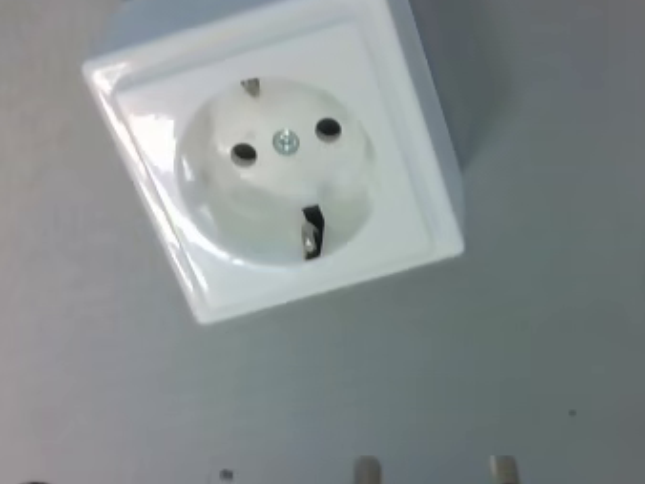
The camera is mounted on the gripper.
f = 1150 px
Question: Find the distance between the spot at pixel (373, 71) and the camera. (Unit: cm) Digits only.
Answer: 22.3

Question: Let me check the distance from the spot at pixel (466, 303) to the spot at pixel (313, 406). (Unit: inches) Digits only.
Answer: 2.1

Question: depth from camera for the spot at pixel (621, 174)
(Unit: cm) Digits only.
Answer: 28.2

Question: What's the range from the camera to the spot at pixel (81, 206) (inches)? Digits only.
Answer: 11.6

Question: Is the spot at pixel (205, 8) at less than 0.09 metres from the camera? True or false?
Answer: False

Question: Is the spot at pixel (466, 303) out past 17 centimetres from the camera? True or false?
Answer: True

